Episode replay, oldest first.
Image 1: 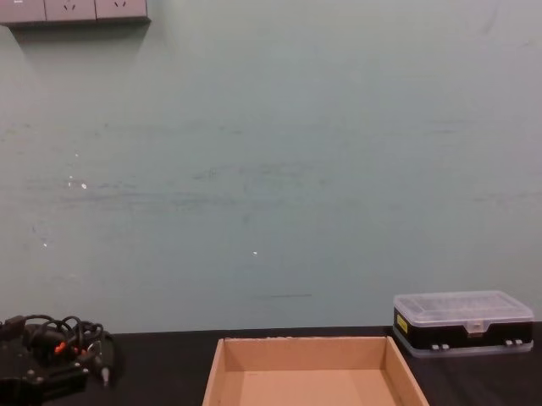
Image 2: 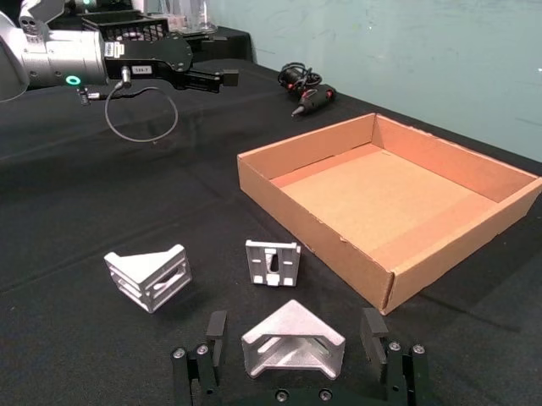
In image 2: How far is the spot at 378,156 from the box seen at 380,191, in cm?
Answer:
7.9 cm
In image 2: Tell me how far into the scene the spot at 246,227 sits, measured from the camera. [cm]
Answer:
31.0 cm
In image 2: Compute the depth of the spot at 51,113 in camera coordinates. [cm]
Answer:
56.0 cm
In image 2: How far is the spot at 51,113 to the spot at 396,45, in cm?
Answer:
76.0 cm
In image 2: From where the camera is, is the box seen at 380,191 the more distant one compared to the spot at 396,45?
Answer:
nope
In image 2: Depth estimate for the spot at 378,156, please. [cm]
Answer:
41.5 cm
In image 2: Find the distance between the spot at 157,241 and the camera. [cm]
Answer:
29.6 cm
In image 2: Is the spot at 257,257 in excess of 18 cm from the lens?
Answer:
yep
